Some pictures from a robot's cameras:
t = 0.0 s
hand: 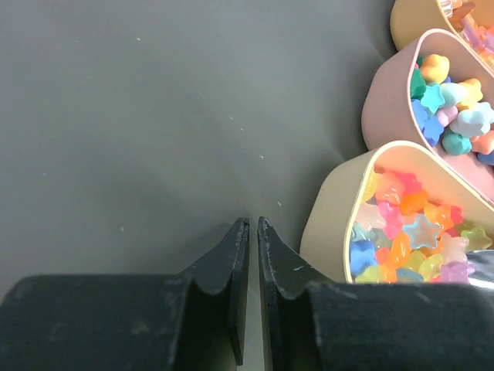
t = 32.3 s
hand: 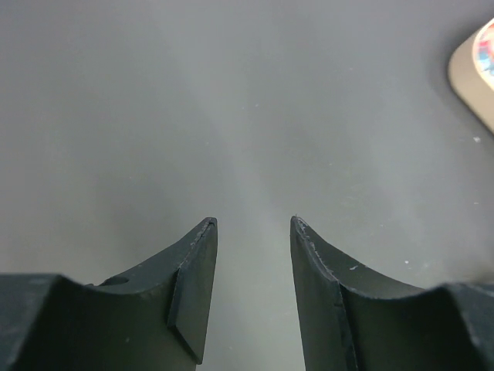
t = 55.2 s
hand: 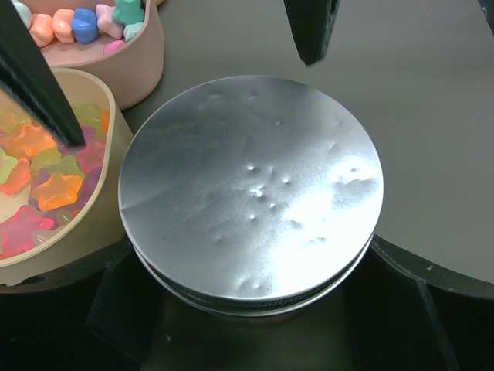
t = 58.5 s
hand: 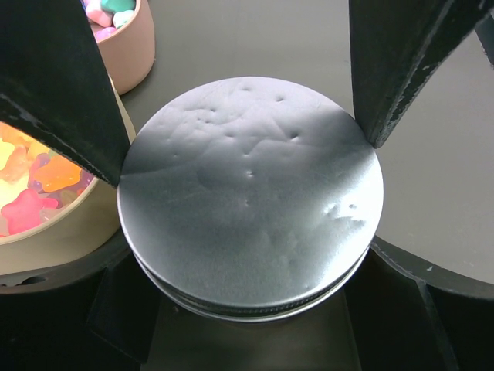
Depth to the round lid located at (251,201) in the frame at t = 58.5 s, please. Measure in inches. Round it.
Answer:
3 inches, roughly.
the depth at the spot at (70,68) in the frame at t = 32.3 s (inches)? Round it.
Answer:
Roughly 12 inches.
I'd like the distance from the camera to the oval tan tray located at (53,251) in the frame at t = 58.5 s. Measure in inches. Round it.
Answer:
I'd say 5 inches.
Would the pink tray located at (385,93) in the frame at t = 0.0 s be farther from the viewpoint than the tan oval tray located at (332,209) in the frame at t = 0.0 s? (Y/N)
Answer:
Y
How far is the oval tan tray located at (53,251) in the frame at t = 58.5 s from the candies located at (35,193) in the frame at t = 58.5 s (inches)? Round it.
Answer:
Roughly 1 inch.
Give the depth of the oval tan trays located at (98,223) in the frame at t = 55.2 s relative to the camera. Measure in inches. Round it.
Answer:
It's roughly 5 inches from the lens.
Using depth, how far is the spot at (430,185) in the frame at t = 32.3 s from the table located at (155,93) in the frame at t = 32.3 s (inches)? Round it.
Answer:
12 inches
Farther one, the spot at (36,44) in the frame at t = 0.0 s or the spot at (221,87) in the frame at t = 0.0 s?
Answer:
The spot at (221,87) in the frame at t = 0.0 s sits farther back.
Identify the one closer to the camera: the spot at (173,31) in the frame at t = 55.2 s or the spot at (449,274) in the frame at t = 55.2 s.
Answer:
It's the spot at (449,274) in the frame at t = 55.2 s.
